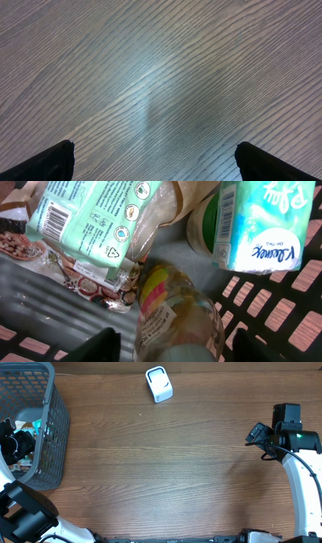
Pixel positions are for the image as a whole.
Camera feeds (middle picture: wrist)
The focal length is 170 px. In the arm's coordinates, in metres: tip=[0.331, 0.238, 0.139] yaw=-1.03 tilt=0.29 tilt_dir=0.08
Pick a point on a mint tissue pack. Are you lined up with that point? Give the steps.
Mint tissue pack: pixel (260, 218)
Spot straight below the gripper: (169, 337)
Error right in the picture ≈ 0.060 m
Error up in the picture ≈ 0.068 m
Picture right, in the arm's axes = (cos(yaw), sin(yaw)) = (cos(-1.03), sin(-1.03)) = (0.515, -0.857)
Picture up, in the arm's axes = (-sin(yaw), cos(yaw)) = (0.857, 0.515)
Move = error right × picture right + error up × picture up = 0.060 × (0.515, -0.857) + 0.068 × (0.857, 0.515) = (0.089, -0.016) m
Target = tip + move = (0.331, 0.238) + (0.089, -0.016) = (0.420, 0.222) m
Distance to move = √(0.089² + (-0.016)²) = 0.090 m
Lined up (within 0.02 m)? 0.090 ≥ 0.02, so no
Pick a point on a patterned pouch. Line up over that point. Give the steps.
Patterned pouch: pixel (88, 284)
Spot straight below the gripper: (169, 337)
Error right in the picture ≈ -0.081 m
Error up in the picture ≈ 0.001 m
Picture right, in the arm's axes = (cos(yaw), sin(yaw)) = (cos(-1.03), sin(-1.03)) = (0.515, -0.857)
Picture up, in the arm's axes = (-sin(yaw), cos(yaw)) = (0.857, 0.515)
Move = error right × picture right + error up × picture up = -0.081 × (0.515, -0.857) + 0.001 × (0.857, 0.515) = (-0.041, 0.070) m
Target = tip + move = (0.331, 0.238) + (-0.041, 0.070) = (0.290, 0.308) m
Distance to move = √((-0.041)² + 0.070²) = 0.081 m
Already lined up (within 0.02 m)? 0.081 ≥ 0.02, so no
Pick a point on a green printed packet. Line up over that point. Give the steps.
Green printed packet: pixel (90, 218)
Spot straight below the gripper: (169, 337)
Error right in the picture ≈ -0.063 m
Error up in the picture ≈ 0.073 m
Picture right, in the arm's axes = (cos(yaw), sin(yaw)) = (cos(-1.03), sin(-1.03)) = (0.515, -0.857)
Picture up, in the arm's axes = (-sin(yaw), cos(yaw)) = (0.857, 0.515)
Move = error right × picture right + error up × picture up = -0.063 × (0.515, -0.857) + 0.073 × (0.857, 0.515) = (0.030, 0.092) m
Target = tip + move = (0.331, 0.238) + (0.030, 0.092) = (0.361, 0.330) m
Distance to move = √(0.030² + 0.092²) = 0.097 m
Already lined up (within 0.02 m)? 0.097 ≥ 0.02, so no
